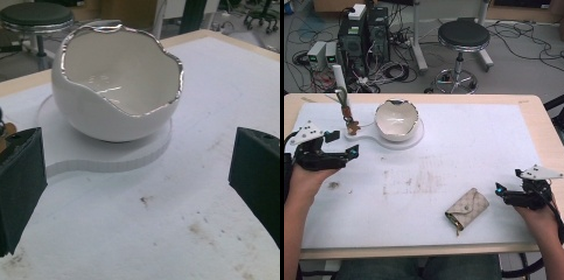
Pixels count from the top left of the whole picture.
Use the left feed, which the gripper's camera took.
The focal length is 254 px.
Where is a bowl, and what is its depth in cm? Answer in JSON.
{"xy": [119, 88], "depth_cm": 32.2}
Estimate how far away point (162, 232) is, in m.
0.216
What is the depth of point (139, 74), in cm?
31.3
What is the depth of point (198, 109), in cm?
37.1
